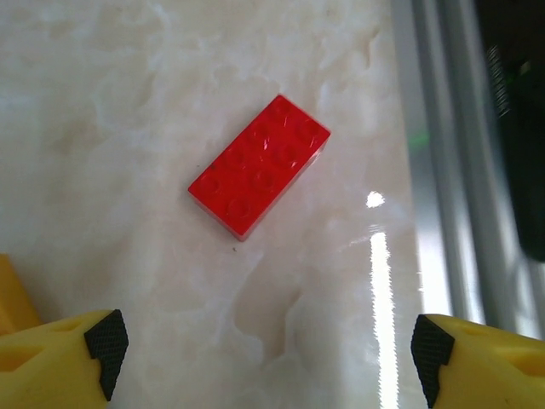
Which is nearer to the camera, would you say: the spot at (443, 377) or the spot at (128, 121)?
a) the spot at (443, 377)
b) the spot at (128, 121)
a) the spot at (443, 377)
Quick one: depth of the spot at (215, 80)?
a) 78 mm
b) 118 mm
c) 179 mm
c) 179 mm
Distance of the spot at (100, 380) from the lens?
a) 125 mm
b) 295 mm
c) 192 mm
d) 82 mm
d) 82 mm
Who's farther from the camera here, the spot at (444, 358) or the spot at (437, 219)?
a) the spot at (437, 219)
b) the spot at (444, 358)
a) the spot at (437, 219)
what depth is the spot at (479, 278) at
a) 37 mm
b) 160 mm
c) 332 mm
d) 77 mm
b) 160 mm
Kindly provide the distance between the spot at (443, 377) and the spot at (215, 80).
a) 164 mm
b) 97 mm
a) 164 mm
